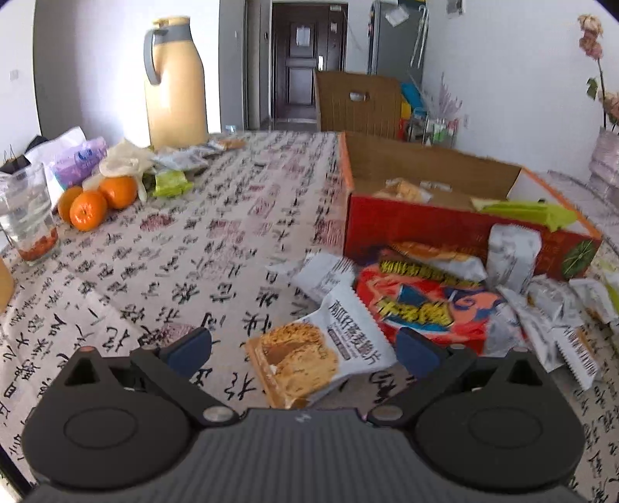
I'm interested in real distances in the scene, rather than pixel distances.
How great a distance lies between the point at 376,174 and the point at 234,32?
304.4cm

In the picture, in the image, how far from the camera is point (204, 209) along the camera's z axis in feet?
1.10

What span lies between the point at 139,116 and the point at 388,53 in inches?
105.27

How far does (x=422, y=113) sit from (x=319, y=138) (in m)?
2.09

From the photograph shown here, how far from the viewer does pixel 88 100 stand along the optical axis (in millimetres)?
2239

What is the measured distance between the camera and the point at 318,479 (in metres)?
0.04

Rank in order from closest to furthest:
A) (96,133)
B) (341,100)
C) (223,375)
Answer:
(223,375), (341,100), (96,133)

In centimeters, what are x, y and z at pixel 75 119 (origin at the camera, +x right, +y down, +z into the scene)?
(-278.4, -169.2, 237.2)

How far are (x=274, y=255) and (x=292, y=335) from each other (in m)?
0.11

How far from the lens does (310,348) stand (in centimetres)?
16.2

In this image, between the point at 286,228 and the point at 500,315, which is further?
the point at 286,228

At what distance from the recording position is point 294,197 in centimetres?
36.8

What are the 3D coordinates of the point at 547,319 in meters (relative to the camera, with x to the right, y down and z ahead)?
(0.209, 0.052, 0.178)

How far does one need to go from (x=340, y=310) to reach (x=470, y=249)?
0.480ft

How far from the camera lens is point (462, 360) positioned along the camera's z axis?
80 mm

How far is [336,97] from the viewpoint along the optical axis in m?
1.05

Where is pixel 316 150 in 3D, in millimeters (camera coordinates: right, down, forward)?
(25, -215, 546)

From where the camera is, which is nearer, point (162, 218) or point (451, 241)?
point (451, 241)

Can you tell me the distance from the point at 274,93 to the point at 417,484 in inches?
194.11

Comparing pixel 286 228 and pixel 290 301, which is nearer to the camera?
pixel 290 301

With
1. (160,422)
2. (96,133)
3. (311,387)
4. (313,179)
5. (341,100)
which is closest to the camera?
(160,422)

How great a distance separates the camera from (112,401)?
0.05m

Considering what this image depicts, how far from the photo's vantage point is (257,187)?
1.279 ft
